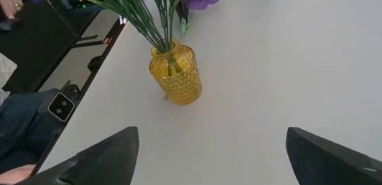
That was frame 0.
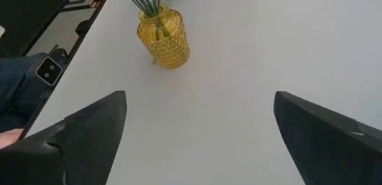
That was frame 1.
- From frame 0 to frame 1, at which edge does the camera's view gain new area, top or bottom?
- bottom
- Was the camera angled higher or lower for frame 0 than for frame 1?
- higher
